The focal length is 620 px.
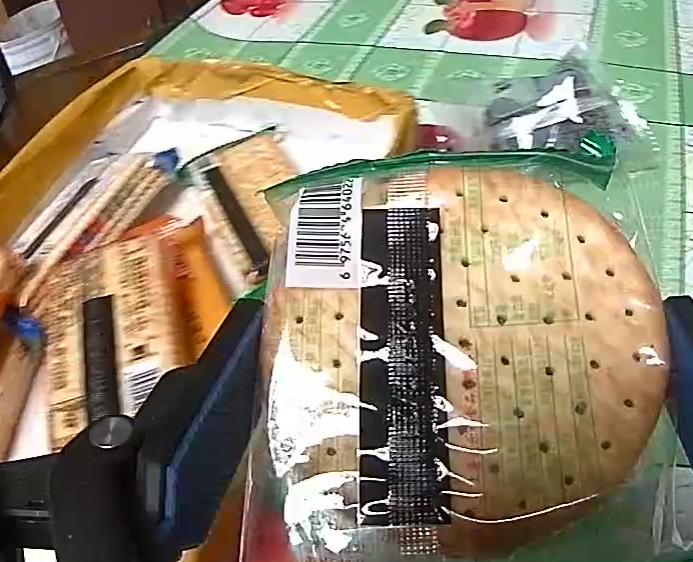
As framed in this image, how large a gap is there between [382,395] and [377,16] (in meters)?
0.390

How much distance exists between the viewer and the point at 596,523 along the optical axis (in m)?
0.092

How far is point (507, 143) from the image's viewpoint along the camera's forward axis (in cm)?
27.2

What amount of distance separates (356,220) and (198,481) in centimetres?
5.7

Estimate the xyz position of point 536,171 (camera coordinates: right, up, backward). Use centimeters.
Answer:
(3.7, 2.1, -11.6)

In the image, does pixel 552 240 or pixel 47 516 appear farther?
pixel 552 240

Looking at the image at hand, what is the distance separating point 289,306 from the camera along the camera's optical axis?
0.111 metres

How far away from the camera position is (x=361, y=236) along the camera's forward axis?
0.378ft

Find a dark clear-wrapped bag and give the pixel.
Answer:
[554,108]

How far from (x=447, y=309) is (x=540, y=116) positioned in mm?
194

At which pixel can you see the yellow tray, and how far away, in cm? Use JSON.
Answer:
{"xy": [293, 88], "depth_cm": 31.5}

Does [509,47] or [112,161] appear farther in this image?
[509,47]

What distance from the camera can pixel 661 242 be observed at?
244 millimetres

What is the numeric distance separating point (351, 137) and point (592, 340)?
0.235m

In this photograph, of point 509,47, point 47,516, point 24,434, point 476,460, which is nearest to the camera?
point 47,516

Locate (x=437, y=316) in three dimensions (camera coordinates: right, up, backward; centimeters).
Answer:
(1.5, -0.6, -10.6)

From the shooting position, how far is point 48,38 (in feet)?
5.313

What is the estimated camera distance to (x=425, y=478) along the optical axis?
94 mm

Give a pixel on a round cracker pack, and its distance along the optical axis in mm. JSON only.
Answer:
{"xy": [464, 348], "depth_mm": 103}

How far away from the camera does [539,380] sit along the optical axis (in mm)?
99
